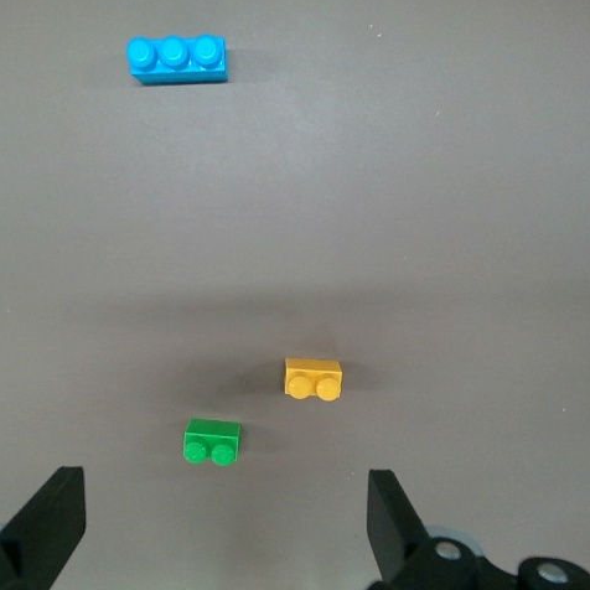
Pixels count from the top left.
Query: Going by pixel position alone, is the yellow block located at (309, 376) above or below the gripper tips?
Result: above
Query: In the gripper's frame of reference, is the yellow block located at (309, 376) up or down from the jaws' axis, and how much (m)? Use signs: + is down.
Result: 0.056
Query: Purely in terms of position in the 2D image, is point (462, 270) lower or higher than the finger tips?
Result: higher
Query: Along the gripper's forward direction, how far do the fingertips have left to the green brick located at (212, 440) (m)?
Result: 0.375
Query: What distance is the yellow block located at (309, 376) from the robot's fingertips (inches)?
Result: 14.6
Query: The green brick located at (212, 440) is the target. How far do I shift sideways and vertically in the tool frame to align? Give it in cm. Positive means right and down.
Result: (-4.4, 13.5)
